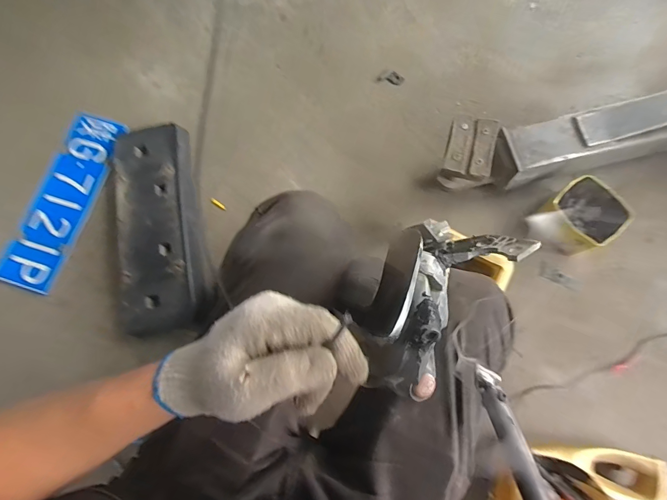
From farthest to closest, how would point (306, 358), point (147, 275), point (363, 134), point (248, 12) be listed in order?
point (248, 12)
point (363, 134)
point (147, 275)
point (306, 358)

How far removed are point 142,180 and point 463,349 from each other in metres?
0.775

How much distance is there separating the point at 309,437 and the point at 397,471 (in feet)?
0.381

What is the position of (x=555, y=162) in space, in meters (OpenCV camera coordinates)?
(0.457, -0.181, 0.741)

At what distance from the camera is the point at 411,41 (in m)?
0.950

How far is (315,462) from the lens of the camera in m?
0.373

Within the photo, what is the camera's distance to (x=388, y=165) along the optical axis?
0.913 meters

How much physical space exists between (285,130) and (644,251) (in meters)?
0.849

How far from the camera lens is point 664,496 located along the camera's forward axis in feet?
2.101

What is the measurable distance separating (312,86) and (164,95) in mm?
444

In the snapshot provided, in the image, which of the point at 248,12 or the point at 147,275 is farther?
the point at 248,12

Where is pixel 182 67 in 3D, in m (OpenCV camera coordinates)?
(-0.408, -0.492, 0.969)

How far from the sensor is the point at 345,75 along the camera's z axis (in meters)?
0.877

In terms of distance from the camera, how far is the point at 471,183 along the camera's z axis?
31.62 inches

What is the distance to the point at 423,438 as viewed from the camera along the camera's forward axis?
343 millimetres

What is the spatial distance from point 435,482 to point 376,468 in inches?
2.23

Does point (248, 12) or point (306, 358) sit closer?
point (306, 358)

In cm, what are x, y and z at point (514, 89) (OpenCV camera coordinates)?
(46.3, -40.9, 91.9)

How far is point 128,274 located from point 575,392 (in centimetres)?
98.0

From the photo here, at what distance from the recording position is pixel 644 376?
766 mm

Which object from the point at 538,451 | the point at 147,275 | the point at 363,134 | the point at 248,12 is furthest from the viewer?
the point at 248,12

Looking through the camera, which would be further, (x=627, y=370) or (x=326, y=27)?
(x=326, y=27)

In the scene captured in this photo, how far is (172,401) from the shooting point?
24.9cm
